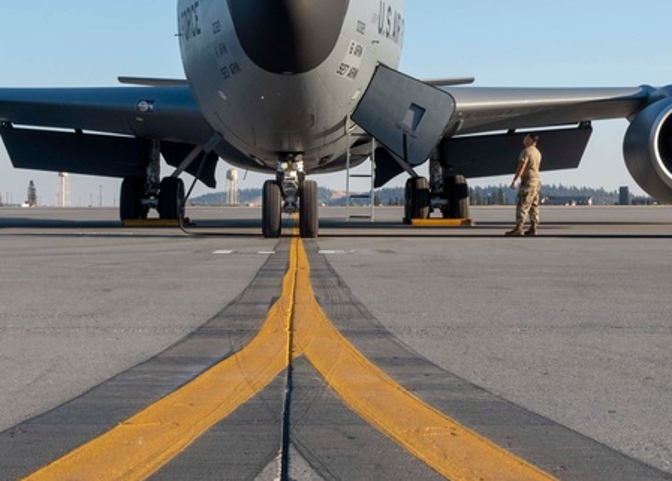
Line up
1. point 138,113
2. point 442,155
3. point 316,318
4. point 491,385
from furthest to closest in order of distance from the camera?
point 442,155 > point 138,113 > point 316,318 > point 491,385

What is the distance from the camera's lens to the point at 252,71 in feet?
41.9

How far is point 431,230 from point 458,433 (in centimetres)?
1508

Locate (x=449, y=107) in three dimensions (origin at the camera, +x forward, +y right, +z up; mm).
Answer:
(14912, 1507, 1777)

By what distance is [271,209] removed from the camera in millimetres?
14239

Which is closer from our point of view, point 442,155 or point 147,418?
point 147,418

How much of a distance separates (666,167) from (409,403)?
47.5 feet

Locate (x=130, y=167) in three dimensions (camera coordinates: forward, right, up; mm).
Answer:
(20552, -3822, 1368)

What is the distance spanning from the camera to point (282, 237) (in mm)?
14990

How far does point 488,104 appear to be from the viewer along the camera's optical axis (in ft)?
58.3

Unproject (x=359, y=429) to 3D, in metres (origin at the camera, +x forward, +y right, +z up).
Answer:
(2.99, 0.06, -0.50)

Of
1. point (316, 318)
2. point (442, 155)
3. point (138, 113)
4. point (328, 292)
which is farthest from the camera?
point (442, 155)

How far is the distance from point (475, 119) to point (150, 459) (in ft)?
54.1

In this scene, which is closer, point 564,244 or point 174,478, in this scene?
point 174,478

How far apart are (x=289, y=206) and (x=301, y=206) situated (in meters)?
1.02

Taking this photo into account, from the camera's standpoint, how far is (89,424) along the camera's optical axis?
3032 millimetres

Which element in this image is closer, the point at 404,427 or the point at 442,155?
the point at 404,427

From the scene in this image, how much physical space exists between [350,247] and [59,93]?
24.9ft

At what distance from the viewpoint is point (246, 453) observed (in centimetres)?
271

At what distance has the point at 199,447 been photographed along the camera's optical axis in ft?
9.08

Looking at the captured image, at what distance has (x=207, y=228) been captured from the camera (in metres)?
19.0

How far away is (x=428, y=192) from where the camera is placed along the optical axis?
19808 mm

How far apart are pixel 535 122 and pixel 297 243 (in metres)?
7.27
